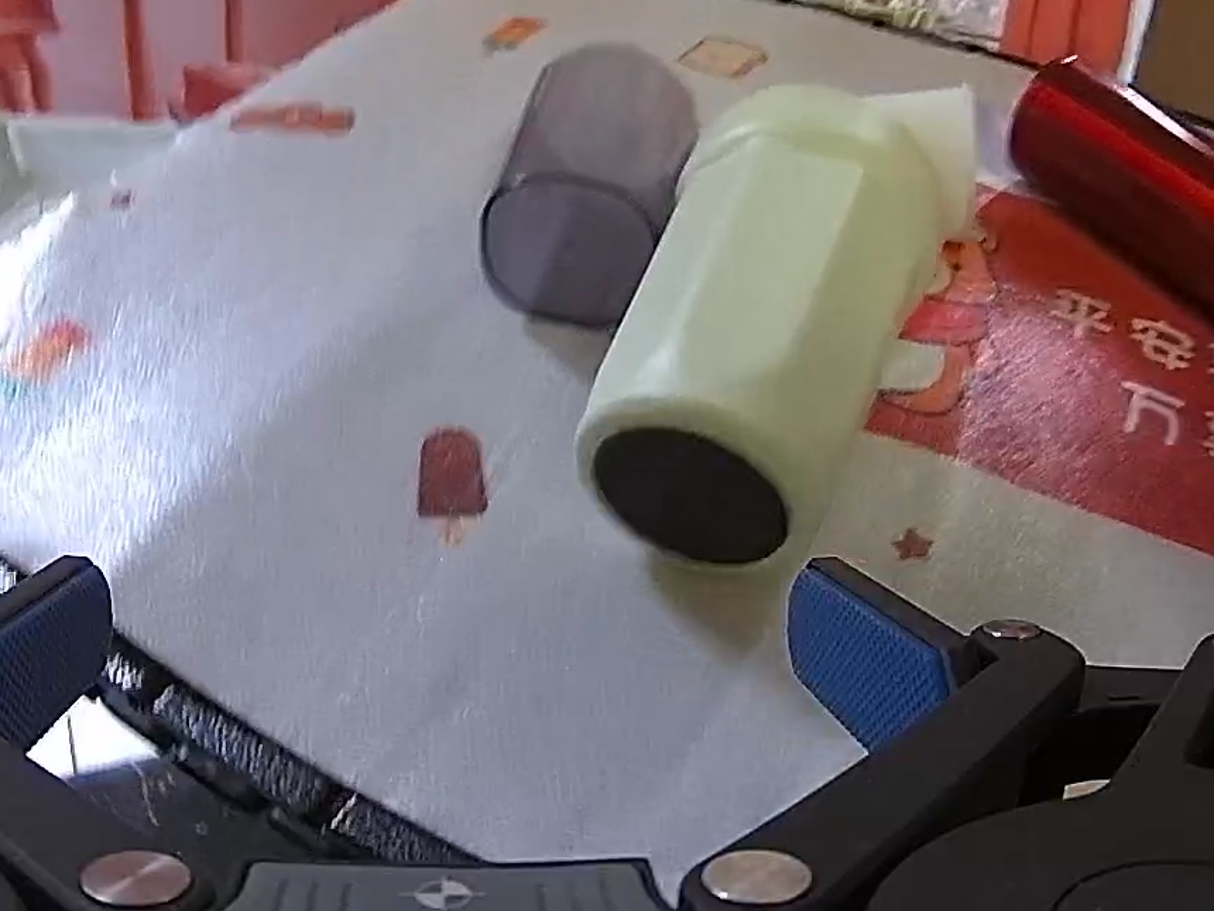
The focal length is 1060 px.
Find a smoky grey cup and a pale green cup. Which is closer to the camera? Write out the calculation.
Smoky grey cup: at (583, 188), depth: about 34.3 cm
Pale green cup: at (760, 322), depth: about 27.0 cm
Comparison: 27.0 < 34.3
Closer to the camera: pale green cup
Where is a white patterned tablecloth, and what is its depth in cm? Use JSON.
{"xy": [322, 379], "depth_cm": 37.1}
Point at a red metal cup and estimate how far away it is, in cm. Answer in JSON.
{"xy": [1211, 230], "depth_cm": 33.9}
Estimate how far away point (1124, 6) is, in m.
0.66
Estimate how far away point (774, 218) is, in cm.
29.6
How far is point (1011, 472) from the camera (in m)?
0.31
